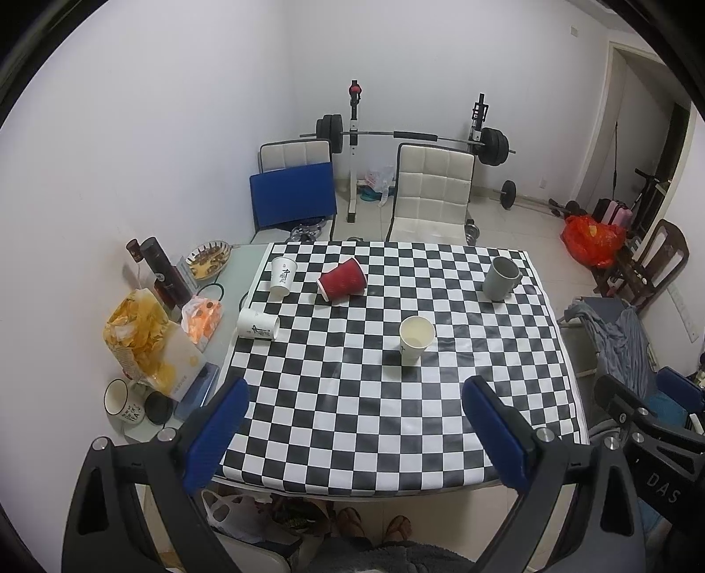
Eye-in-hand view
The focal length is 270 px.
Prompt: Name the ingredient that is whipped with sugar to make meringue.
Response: Egg whites

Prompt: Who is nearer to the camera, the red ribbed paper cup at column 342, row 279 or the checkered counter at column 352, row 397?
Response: The checkered counter.

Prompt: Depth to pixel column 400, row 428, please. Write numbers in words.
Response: Nineteen inches.

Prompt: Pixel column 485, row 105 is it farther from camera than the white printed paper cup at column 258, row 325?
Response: Yes.

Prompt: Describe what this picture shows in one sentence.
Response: A table with a black and white checked cover holds several cups, with two robot arms or grippers in the foreground and chairs and a barbell on a rack behind it.

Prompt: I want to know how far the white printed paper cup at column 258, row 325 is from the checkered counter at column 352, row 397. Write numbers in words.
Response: Eleven inches.

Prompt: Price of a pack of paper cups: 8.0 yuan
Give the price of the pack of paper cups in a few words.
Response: 8.0 yuan

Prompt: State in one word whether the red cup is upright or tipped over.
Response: Tipped

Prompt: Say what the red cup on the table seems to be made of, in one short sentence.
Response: The red cup seems to be made of paper.

